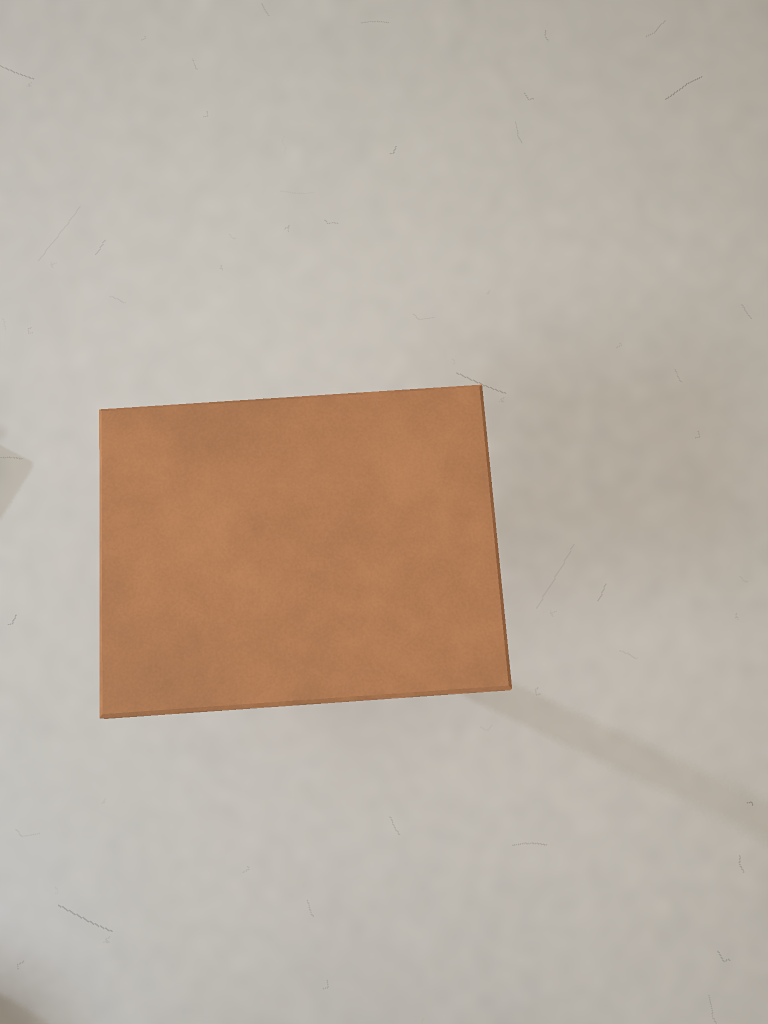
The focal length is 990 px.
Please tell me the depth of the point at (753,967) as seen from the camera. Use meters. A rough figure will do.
roughly 0.39 metres

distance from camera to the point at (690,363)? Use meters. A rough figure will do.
roughly 0.45 metres

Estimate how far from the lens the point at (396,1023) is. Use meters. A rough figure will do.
roughly 0.39 metres

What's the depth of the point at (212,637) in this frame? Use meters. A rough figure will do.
roughly 0.27 metres

